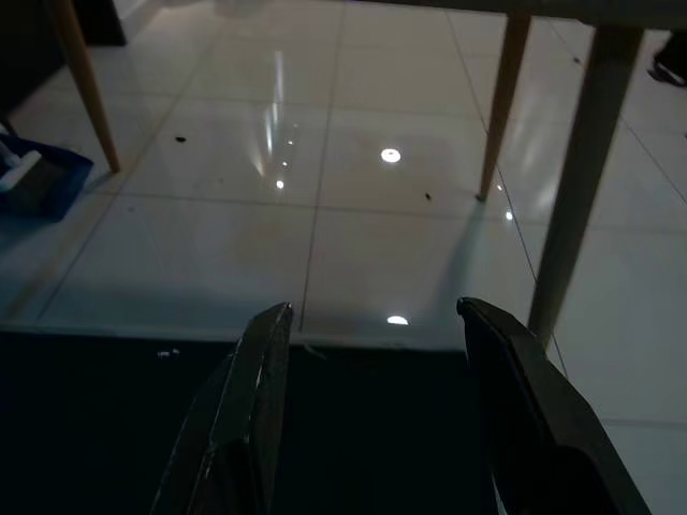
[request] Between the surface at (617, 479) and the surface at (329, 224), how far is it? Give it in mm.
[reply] Approx. 1084 mm
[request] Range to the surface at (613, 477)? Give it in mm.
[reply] Approx. 62 mm
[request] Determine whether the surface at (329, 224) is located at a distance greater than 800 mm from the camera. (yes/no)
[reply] Yes
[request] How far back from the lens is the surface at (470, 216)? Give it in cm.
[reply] Approx. 117.4 cm
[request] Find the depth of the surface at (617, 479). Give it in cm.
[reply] Approx. 6.2 cm
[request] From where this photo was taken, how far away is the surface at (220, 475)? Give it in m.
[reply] Approx. 0.066 m
